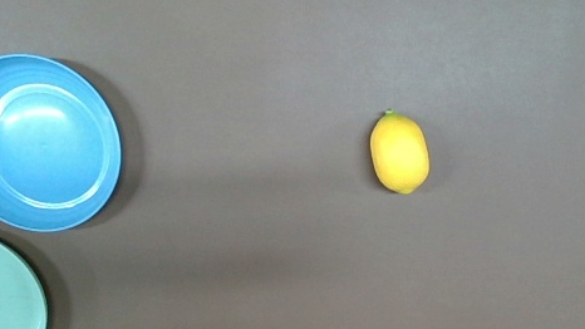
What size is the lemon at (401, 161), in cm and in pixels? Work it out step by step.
Physical span ≈ 9.0 cm
Opposite edges: (391, 110), (407, 192)
Span in the image = sqrt((407 - 391)^2 + (192 - 110)^2) = 84 px
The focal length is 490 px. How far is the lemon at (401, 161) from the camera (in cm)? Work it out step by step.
Distance = focal length * physical span / span in the image = 490 * 9.0 / 84 = 52.5 cm
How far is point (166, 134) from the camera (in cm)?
56.9
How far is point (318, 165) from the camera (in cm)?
57.4
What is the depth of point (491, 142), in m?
0.564
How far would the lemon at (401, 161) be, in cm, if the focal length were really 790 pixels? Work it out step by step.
Distance = focal length * physical span / span in the image = 790 * 9.0 / 84 = 84.6 cm
